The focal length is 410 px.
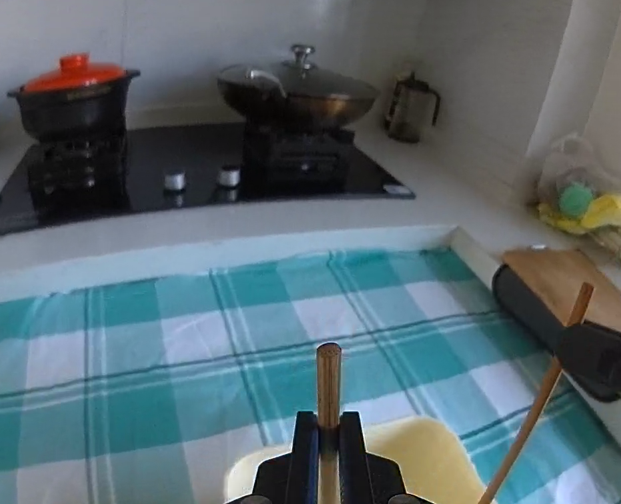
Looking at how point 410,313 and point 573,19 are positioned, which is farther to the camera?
point 573,19

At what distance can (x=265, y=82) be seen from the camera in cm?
50.4

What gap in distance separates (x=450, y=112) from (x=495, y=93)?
0.15 metres

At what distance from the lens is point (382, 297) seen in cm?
57.2

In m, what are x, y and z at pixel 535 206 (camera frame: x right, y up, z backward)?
(0.518, 0.123, -0.855)

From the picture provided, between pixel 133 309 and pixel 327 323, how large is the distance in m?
0.25

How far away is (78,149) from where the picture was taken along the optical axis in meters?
0.64

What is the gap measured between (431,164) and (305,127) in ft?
1.26

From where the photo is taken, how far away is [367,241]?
63.5 centimetres

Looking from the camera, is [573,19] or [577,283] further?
[573,19]

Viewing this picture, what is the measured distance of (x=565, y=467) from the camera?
358 millimetres

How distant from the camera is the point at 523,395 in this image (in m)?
0.45

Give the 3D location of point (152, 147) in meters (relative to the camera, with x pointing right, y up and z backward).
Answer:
(-0.320, 0.222, -0.785)

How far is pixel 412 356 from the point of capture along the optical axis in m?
0.48

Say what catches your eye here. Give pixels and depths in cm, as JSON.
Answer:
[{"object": "teal checked cloth", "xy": [61, 412], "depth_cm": 34.1}, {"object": "black hob", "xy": [195, 179], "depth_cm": 67.5}, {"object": "lidded wok", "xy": [301, 92], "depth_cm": 64.2}, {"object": "pale yellow tray", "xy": [435, 445], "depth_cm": 25.4}, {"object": "orange lid", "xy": [72, 76], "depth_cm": 56.3}]

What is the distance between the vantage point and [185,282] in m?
0.53

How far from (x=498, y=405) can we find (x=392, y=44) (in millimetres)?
984

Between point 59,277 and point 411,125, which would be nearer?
point 59,277
